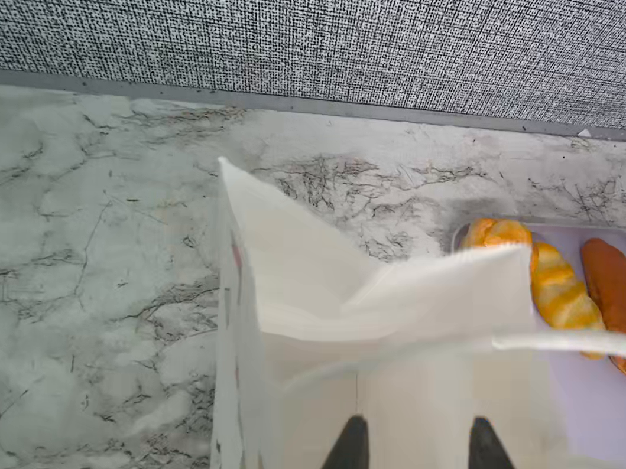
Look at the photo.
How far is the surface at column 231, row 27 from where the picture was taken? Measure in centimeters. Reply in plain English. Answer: It's 42.6 cm away.
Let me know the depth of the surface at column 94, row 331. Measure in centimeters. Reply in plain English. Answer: Close to 37.1 cm.
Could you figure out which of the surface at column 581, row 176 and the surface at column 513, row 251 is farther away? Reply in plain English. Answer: The surface at column 581, row 176 is deeper.
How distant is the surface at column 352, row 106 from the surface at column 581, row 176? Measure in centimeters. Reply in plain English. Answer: 32.4 cm or so.
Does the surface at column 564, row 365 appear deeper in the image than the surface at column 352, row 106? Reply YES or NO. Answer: NO
